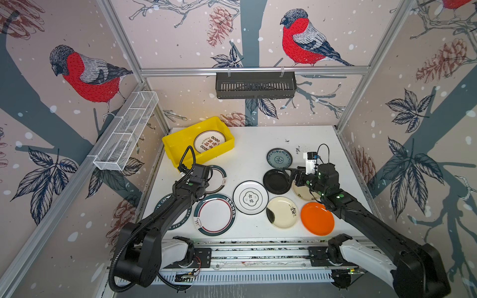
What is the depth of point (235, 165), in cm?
106.2
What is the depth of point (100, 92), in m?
0.733
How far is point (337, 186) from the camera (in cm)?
63.0
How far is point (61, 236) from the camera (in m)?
0.578
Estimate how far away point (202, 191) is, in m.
0.667
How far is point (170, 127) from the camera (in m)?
1.290
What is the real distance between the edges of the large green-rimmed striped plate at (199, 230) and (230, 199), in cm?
19.1
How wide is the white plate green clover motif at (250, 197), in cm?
17.9
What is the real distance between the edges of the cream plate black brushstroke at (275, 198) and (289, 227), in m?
0.141
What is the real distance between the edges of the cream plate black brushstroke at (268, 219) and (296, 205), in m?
0.157
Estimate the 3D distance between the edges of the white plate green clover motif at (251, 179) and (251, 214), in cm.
17.6
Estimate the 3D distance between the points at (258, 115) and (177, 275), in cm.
95.2
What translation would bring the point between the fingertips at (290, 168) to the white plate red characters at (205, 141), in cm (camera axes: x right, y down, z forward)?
-46.3, -12.7, 33.7
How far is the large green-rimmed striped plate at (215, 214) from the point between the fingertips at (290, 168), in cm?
41.7
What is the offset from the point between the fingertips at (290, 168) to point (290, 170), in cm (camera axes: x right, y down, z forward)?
-2.3, -0.3, -8.0
